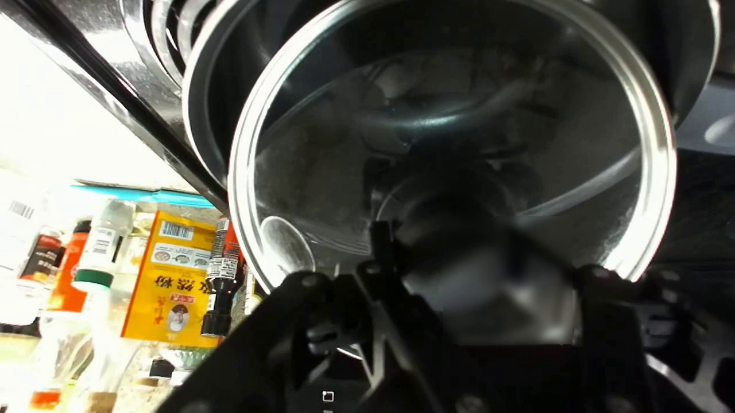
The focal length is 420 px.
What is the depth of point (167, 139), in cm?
33.7
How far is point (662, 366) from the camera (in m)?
0.118
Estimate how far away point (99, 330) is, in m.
0.539
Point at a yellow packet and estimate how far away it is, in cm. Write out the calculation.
Position in the image: (167, 310)
Endpoints: (168, 342), (199, 223)
Span in the image = √((199 − 168)² + (342 − 223)²) = 123 px
Physical span ≈ 16.3 cm
Depth = focal length × physical span / span in the image = 420 × 16.3 / 123 = 55.7 cm
